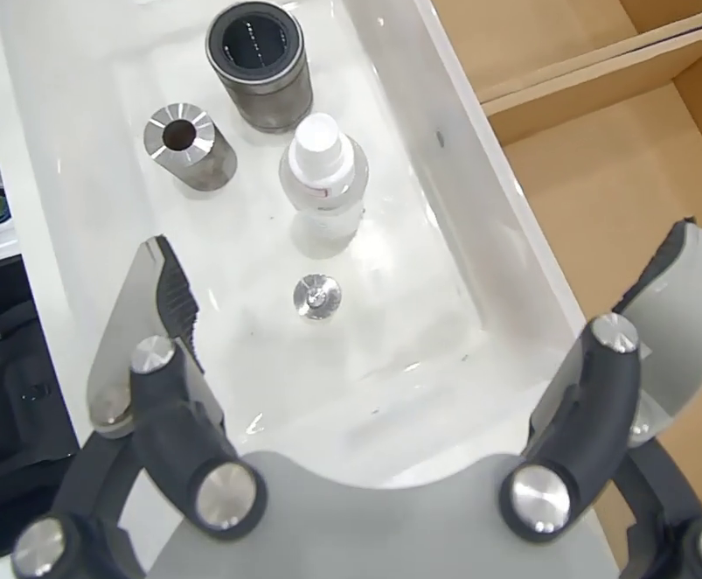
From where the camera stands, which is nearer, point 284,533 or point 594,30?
point 284,533

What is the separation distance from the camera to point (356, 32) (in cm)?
27.4

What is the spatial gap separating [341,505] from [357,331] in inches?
8.33

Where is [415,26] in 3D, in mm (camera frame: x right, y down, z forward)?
(31, -134, 193)

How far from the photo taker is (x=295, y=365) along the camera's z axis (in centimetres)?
27.5

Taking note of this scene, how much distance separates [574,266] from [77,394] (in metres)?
0.321

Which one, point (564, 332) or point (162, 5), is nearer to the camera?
point (564, 332)

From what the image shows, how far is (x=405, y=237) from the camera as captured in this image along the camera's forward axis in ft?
0.903

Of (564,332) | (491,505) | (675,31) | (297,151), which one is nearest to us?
(491,505)

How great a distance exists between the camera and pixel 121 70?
0.278 m

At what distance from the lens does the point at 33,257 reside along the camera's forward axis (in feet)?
0.912

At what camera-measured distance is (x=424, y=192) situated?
0.274m

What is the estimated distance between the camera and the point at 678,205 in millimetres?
269

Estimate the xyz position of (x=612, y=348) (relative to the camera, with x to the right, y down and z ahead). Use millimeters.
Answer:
(50, 12, 78)

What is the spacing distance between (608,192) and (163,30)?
331 mm

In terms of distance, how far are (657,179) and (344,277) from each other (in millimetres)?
240

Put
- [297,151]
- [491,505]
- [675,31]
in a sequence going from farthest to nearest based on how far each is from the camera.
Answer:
[675,31]
[297,151]
[491,505]

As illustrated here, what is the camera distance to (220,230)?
277 millimetres

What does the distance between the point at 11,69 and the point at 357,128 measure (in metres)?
0.183

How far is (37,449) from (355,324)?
52.4cm

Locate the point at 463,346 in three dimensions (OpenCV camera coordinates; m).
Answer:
(0.071, 0.037, 0.273)

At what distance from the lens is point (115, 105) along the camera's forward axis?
0.278 meters

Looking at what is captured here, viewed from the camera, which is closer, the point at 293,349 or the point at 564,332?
the point at 564,332
